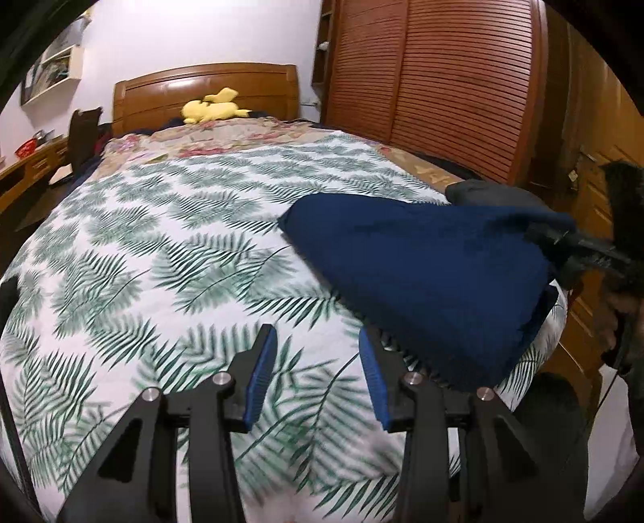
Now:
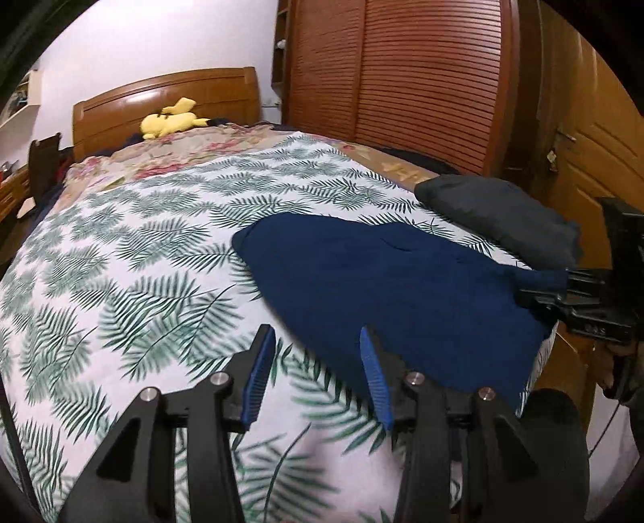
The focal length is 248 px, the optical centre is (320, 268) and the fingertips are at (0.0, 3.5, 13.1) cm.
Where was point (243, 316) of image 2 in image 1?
[298, 270]
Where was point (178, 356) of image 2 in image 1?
[236, 296]
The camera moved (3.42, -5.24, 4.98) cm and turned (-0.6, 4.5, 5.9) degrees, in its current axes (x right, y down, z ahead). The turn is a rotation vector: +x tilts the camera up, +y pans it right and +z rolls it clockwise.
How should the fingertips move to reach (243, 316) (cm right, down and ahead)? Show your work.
Match in image 1: (298, 270)
Lens distortion: too large to triangulate
Depth by eye ≈ 26.9 cm
Right of the camera ≈ -8.8 cm
Down from the camera ≈ 5.5 cm
Offset = (right, down, depth) - fingertips = (-8.8, 5.5, 26.9) - (0.0, 3.5, 13.1) = (-8.8, 2.0, 13.8) cm
Between the fingers? no
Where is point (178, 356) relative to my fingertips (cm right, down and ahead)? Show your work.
Match in image 1: (236, 296)
Lens distortion: too large to triangulate
Depth by eye ≈ 21.8 cm
Right of the camera ≈ -14.9 cm
Down from the camera ≈ 9.3 cm
Offset = (right, down, depth) - fingertips = (-14.9, 9.3, 21.8) - (0.0, 3.5, 13.1) = (-14.9, 5.8, 8.7) cm
Between the fingers? no
